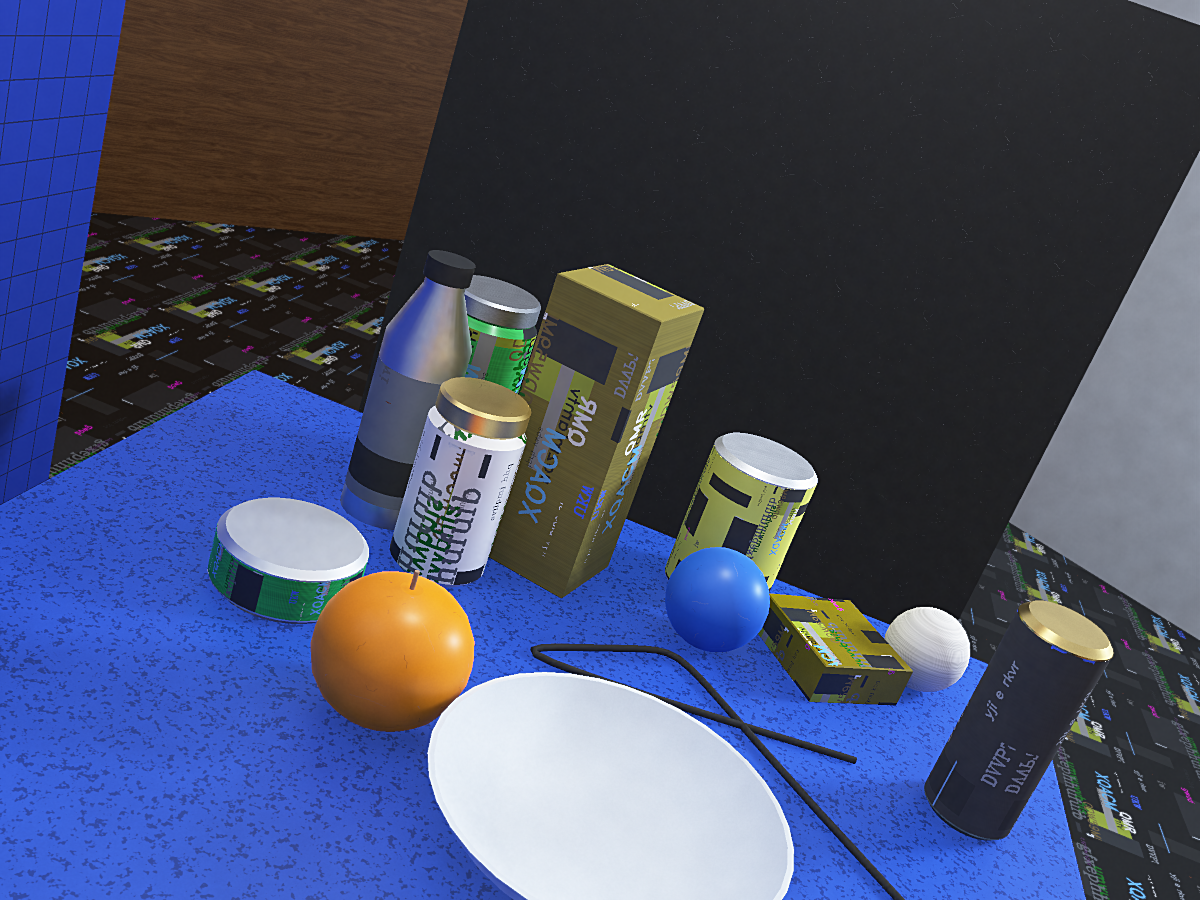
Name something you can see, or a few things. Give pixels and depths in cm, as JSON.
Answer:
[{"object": "ball", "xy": [717, 599], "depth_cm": 73.5}, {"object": "bowl", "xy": [603, 796], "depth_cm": 60.2}]

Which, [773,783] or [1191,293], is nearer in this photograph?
[773,783]

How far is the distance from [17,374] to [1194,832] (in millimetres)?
2634

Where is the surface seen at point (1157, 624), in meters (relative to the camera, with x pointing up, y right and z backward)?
(-0.541, 1.729, -3.719)

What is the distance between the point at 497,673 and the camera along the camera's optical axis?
67.6cm

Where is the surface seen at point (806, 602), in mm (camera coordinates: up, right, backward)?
(-104, 140, -816)

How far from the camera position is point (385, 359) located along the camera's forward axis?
74.6 centimetres

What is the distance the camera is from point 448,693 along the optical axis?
0.579 metres

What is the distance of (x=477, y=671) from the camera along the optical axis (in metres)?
0.672

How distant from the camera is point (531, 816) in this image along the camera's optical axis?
57.2cm

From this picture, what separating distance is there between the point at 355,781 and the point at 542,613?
0.693 feet

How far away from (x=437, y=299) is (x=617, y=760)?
297 millimetres

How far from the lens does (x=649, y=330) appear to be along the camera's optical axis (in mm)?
704

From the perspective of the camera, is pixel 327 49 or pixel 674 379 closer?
pixel 674 379

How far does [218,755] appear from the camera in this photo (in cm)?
54.7

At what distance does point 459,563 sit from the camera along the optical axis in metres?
0.729

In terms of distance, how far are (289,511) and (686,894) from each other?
0.310 metres

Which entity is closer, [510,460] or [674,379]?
[510,460]
